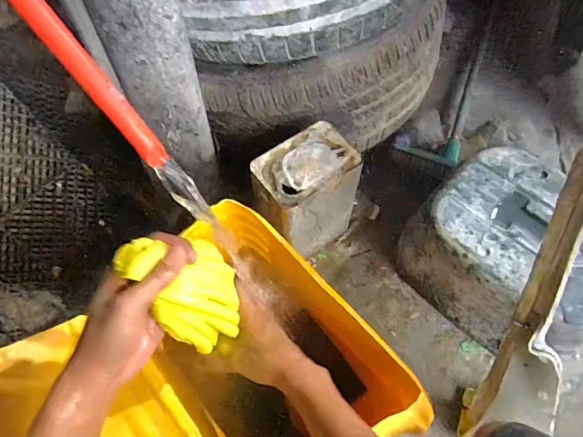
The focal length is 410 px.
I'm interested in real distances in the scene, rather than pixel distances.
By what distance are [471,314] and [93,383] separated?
0.584m

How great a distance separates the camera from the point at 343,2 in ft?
1.941

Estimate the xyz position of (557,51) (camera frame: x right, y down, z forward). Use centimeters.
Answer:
(56.3, -35.3, 86.6)

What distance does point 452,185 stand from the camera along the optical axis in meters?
0.668

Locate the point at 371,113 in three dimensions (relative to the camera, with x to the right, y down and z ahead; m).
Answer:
(0.151, -0.198, 0.772)

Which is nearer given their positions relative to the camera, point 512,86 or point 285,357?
point 285,357

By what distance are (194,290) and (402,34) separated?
0.556 m

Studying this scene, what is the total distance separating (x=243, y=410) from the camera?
0.596 metres

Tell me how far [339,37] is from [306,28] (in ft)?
0.189

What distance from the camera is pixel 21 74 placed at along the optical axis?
2.722 feet

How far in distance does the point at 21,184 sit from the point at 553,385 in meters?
0.952

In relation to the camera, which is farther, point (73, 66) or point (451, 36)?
point (451, 36)

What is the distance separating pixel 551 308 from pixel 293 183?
0.353 meters

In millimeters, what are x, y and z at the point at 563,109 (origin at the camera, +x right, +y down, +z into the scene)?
(580, -233, 874)

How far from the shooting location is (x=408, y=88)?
2.551ft

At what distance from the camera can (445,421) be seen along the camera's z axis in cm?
67.9

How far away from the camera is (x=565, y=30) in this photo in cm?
84.9

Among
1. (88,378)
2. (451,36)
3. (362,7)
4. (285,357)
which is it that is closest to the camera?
(88,378)

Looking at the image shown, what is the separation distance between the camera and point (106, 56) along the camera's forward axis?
0.520m

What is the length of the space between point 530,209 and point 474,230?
11.0 cm

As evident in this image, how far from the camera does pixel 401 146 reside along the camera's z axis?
0.882 metres

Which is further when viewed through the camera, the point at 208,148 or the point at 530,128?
the point at 530,128

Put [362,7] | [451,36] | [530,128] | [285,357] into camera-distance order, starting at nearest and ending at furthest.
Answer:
1. [285,357]
2. [362,7]
3. [530,128]
4. [451,36]
